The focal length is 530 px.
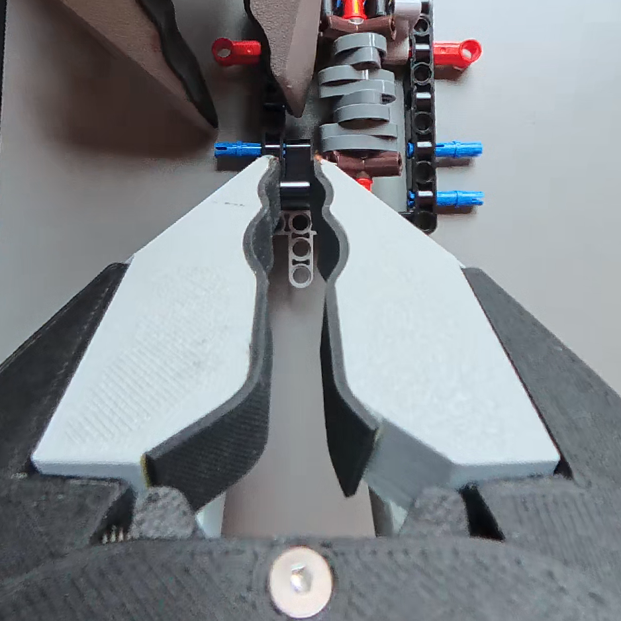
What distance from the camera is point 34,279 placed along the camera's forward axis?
174 mm

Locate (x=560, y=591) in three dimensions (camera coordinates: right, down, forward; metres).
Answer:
(0.023, 0.025, 0.056)

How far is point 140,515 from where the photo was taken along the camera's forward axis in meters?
0.062

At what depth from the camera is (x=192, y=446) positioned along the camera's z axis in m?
0.070

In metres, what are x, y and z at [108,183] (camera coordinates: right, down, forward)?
(-0.068, -0.044, 0.172)

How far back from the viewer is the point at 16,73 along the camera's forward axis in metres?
0.166

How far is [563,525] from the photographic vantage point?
0.064 m

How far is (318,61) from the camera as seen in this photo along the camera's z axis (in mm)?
160

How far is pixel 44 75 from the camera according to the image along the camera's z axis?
0.548ft

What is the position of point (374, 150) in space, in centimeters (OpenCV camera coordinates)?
(1.8, -4.7, 14.9)

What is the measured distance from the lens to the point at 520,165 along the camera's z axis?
6.90 inches

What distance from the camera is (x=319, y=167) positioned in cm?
12.4
